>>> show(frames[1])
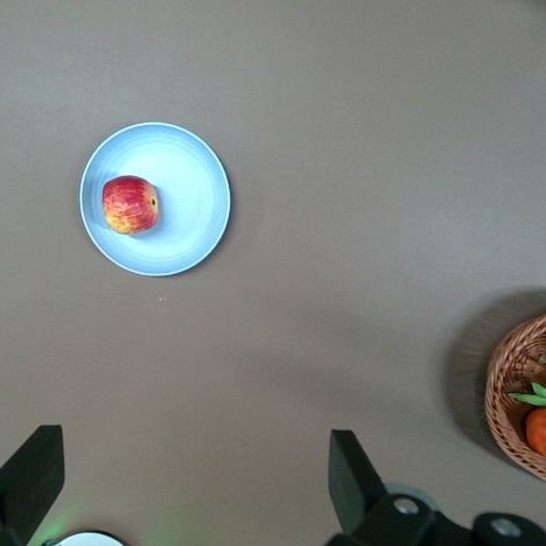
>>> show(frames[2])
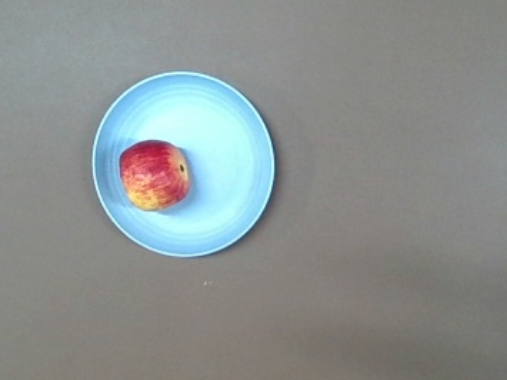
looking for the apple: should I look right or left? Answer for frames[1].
left
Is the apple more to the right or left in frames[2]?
left
